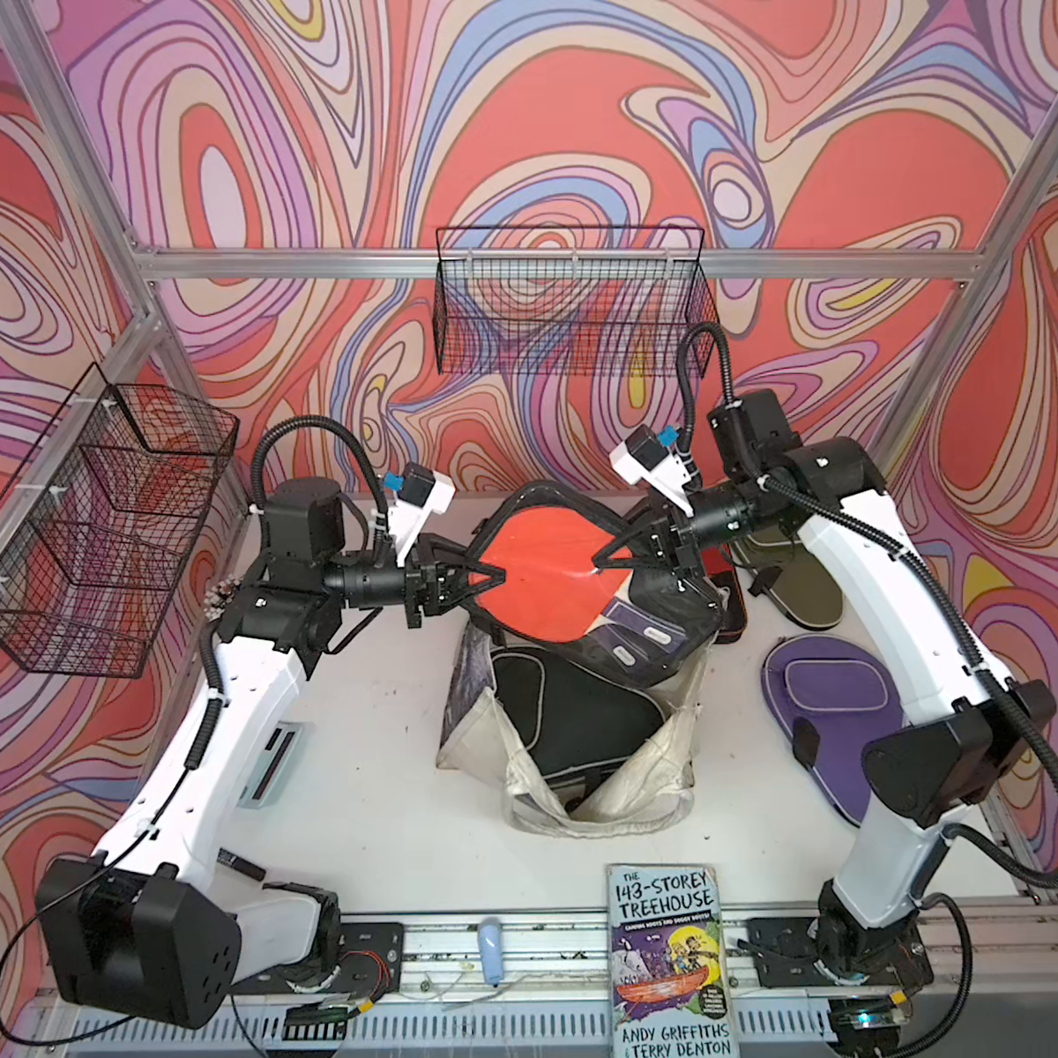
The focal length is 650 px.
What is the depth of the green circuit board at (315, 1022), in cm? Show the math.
Actual size: about 7.4 cm
Edges: (281, 1022), (349, 1022)
Size in the image = 349 - 281 = 68 px
Distance = focal length * actual size / size in the image = 650 * 7.4 / 68 = 70.7 cm
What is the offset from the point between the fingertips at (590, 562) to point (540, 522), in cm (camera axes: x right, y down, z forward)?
-5.3, -3.9, -3.8
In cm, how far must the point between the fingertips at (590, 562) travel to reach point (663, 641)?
12.9
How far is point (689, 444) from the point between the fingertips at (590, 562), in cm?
15.6
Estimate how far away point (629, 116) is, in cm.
80.8
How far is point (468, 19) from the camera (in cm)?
72.8
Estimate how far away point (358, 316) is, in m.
0.989
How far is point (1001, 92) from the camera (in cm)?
77.8
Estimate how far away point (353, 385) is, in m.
1.084
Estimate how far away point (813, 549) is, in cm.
54.5
